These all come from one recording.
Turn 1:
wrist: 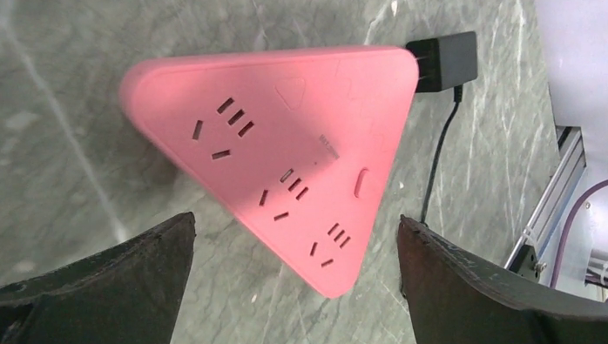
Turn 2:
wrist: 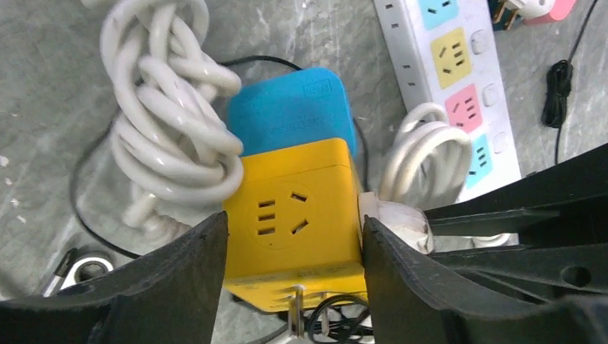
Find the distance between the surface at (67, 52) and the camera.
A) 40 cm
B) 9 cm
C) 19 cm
C) 19 cm
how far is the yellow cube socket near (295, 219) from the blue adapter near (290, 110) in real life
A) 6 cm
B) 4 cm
A) 6 cm
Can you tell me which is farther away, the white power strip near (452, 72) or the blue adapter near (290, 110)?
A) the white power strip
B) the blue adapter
A) the white power strip
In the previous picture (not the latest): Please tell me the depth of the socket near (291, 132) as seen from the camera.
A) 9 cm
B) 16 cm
B) 16 cm
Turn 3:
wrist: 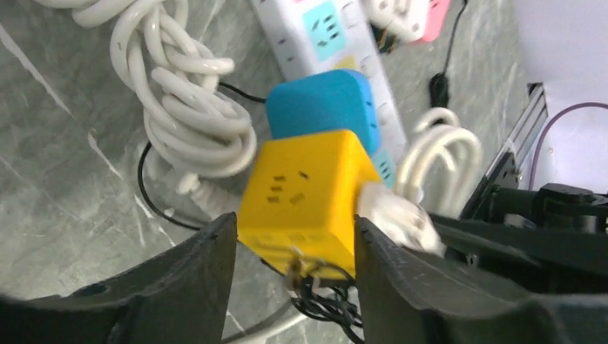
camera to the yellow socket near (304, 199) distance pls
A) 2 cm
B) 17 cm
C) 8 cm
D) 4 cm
B) 17 cm
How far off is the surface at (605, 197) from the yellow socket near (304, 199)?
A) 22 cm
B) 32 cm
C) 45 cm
C) 45 cm
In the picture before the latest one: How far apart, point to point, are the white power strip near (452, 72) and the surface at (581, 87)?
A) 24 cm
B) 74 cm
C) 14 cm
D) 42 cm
A) 24 cm
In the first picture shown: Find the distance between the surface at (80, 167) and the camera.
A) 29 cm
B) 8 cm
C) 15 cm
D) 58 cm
C) 15 cm
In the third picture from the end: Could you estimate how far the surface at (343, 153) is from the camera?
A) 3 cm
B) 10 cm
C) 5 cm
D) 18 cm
D) 18 cm
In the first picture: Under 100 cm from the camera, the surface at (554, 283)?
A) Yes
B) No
A) Yes
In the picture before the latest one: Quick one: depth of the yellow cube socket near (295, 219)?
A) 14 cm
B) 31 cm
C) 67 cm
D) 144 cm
A) 14 cm
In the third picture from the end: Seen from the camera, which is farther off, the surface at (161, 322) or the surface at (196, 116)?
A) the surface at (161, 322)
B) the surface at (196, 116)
B) the surface at (196, 116)
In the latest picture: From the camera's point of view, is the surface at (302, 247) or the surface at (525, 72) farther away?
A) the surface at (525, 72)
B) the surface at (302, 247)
A) the surface at (525, 72)
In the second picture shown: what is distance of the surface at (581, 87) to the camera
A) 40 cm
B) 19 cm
A) 40 cm
